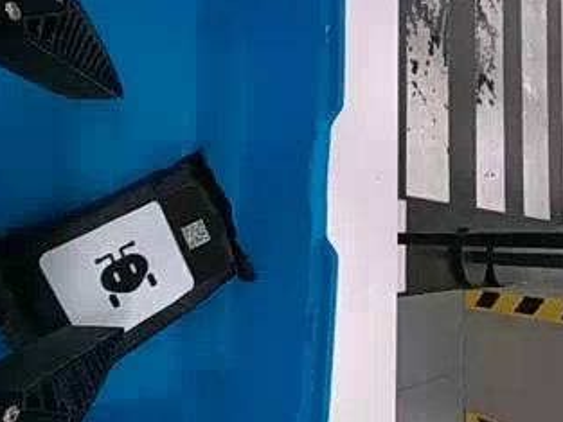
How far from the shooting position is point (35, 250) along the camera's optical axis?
170 millimetres

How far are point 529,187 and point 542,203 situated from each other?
0.287m

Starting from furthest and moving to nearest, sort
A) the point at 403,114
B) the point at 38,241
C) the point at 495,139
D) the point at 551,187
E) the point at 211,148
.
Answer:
the point at 551,187
the point at 495,139
the point at 403,114
the point at 211,148
the point at 38,241

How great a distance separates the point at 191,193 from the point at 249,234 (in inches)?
2.26

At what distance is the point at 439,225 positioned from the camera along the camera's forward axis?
1.970m

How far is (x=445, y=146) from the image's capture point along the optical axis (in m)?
2.040

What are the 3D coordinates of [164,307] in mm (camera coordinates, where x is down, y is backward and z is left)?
(52, -208, 63)

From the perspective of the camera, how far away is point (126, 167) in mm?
226

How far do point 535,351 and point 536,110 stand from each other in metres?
1.973

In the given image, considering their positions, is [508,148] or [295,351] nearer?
[295,351]

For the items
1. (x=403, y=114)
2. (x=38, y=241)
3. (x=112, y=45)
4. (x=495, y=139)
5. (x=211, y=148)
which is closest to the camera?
(x=38, y=241)

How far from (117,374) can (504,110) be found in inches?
115.07

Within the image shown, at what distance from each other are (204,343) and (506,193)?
8.965 ft

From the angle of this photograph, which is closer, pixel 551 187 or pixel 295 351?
pixel 295 351

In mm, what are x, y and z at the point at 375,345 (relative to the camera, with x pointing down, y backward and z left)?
(128, -374, -88)

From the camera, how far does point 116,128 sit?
8.79 inches

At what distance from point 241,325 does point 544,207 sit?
3.405 m

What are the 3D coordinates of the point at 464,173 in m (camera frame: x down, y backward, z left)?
(-0.208, -2.179, -1.004)

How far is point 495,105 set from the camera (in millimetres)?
2488

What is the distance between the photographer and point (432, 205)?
193.5 cm

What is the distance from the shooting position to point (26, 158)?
19.0cm

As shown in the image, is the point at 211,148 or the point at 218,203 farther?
the point at 211,148

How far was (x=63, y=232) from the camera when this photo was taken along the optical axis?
0.583ft
